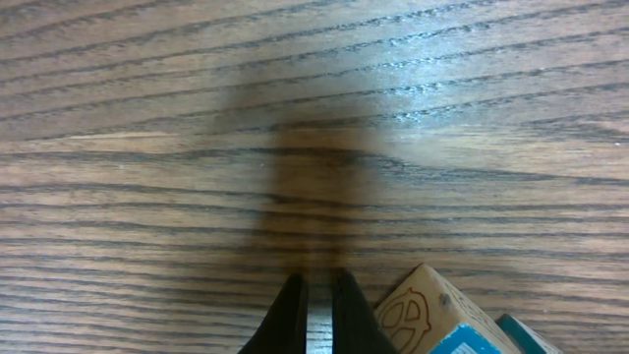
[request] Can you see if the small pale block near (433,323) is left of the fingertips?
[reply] no
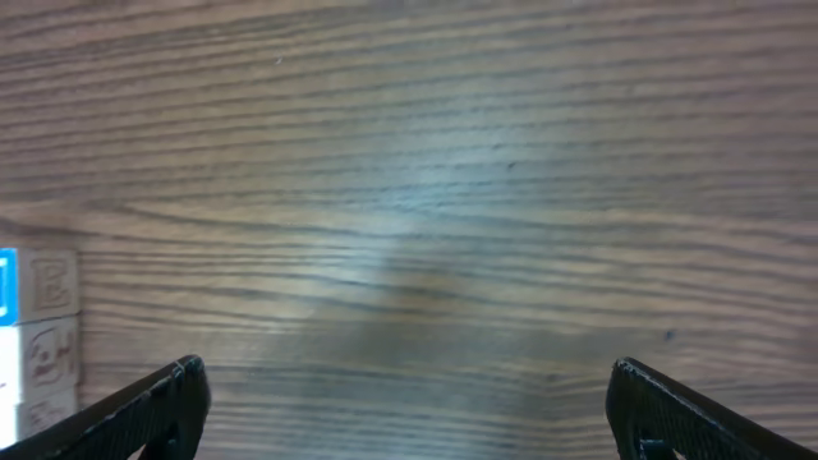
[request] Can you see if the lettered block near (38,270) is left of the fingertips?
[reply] yes
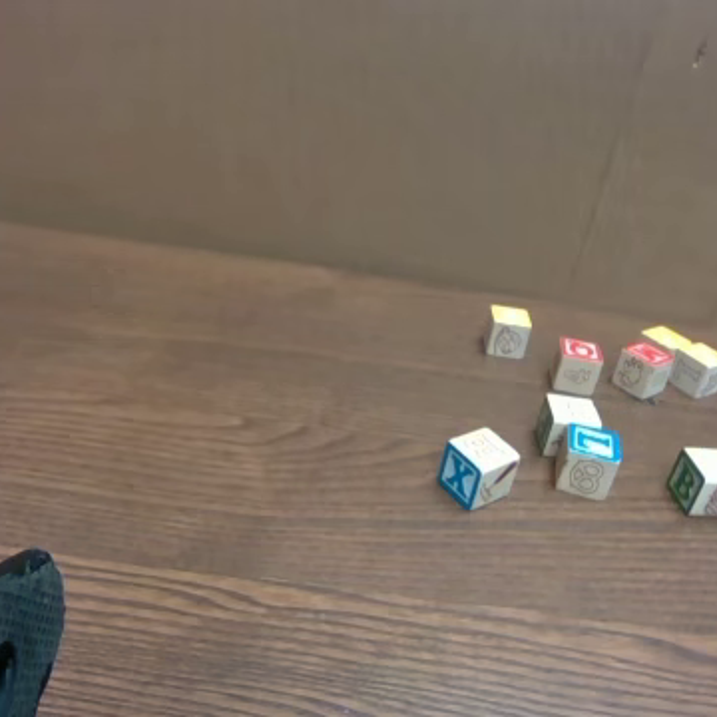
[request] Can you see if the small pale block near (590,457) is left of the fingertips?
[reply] no
